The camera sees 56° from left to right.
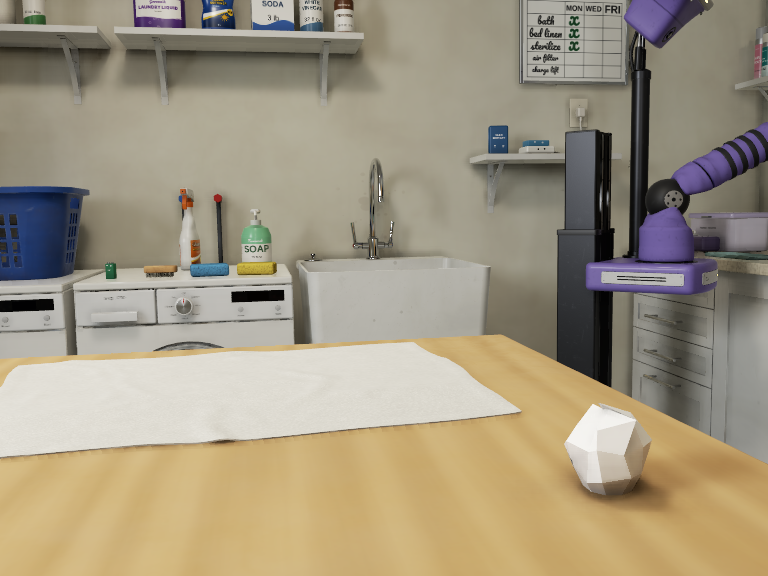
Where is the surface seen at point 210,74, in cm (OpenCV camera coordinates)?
(-61.5, -75.7, 253.7)

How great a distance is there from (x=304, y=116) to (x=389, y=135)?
321 mm

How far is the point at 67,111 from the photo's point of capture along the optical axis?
2.468 metres

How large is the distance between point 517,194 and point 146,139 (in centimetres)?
138.8

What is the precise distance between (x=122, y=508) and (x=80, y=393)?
11.92 inches

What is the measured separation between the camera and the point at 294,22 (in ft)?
8.430

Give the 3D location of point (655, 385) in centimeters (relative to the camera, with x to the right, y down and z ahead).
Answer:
(104.8, 37.6, 276.2)

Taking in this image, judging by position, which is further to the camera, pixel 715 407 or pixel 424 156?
pixel 424 156

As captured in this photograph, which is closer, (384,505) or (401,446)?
(384,505)

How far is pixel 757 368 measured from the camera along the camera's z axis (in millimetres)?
2188

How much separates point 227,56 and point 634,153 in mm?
1428

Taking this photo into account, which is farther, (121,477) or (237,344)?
(237,344)

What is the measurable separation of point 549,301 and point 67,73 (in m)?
1.953

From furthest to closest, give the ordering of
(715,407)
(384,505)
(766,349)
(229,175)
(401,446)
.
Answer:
(229,175) > (715,407) > (766,349) > (401,446) > (384,505)

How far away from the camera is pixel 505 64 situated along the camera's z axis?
8.916 ft

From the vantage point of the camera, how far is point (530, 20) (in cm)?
270.9

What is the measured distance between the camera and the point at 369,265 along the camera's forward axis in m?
2.569

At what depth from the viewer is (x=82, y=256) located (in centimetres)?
252.4

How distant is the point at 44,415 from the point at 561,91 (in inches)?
99.43

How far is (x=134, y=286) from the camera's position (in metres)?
1.991

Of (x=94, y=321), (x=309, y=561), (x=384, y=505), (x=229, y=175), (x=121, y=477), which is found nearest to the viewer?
(x=309, y=561)

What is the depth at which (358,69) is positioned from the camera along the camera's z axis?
8.611 feet

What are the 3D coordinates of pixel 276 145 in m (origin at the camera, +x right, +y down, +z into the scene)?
(-0.391, -0.518, 2.601)
